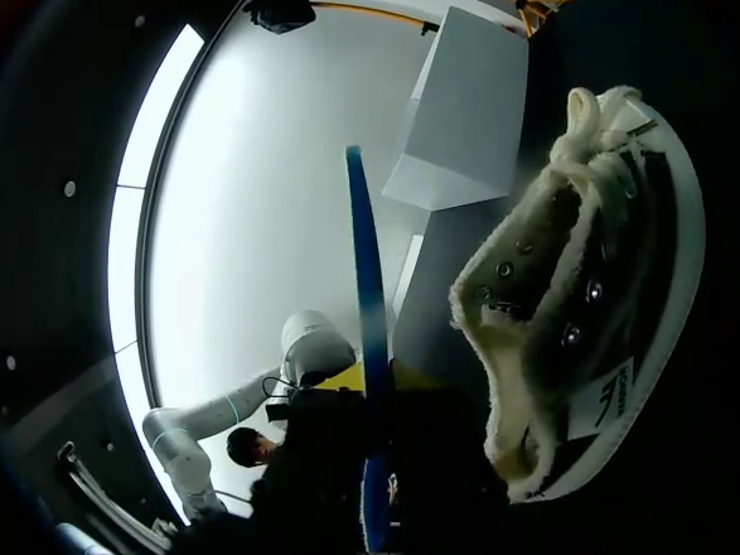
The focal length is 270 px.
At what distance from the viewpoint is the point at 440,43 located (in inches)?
9.41

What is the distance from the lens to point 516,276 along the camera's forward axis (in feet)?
0.427

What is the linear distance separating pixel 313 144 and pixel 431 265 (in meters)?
1.286

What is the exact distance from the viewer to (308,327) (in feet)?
1.183

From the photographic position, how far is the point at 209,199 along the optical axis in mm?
1499

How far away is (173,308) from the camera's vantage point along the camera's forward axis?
1.606 metres

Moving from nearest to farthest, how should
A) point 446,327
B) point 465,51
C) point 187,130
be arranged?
point 465,51
point 446,327
point 187,130

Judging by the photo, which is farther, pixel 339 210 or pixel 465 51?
pixel 339 210

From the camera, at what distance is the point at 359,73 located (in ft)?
4.411

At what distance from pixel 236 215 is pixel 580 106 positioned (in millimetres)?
1765

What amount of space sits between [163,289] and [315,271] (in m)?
1.269

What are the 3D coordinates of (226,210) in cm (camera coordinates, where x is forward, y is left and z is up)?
(151.4, 94.5, 43.0)

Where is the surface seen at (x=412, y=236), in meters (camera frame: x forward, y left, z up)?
(1.555, -0.254, 0.244)

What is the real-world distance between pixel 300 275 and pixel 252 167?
2.518 feet

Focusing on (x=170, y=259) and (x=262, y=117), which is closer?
(x=262, y=117)

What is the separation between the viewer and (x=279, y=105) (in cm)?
138.9

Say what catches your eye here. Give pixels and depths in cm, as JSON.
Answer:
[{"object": "shoe", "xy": [594, 295], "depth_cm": 6.7}]

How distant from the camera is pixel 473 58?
9.62 inches
